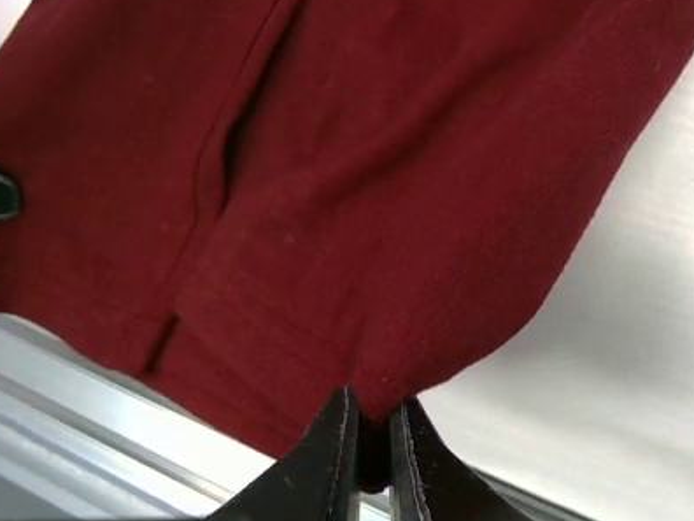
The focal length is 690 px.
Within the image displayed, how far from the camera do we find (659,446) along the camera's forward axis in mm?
203

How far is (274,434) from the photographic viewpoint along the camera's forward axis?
0.240 m

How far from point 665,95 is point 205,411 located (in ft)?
0.595

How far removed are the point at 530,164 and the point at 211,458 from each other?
173mm

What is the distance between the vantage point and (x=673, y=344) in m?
0.198

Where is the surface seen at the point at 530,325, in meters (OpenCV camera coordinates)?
(0.058, 0.021, 0.215)

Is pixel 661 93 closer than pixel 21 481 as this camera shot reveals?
Yes

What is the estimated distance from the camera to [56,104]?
251mm

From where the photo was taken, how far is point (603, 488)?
0.212 metres

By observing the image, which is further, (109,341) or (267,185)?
(109,341)

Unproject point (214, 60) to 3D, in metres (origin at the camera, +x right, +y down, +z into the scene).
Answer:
(-0.043, -0.066, 0.237)

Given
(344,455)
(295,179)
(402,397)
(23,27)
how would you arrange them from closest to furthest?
(344,455) < (402,397) < (295,179) < (23,27)

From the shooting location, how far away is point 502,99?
0.197 meters

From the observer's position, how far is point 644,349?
0.201 meters

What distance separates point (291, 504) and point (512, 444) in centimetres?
15.6

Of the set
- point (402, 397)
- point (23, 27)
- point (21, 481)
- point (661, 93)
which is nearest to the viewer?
point (402, 397)

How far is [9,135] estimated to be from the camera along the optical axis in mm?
257

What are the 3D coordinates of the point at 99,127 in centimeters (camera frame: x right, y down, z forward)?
(-8.8, -4.7, 25.3)

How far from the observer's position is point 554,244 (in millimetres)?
177

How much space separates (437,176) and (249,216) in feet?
0.216

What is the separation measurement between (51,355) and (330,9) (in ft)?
0.614

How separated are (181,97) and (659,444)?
0.633ft

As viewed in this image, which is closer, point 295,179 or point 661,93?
point 661,93
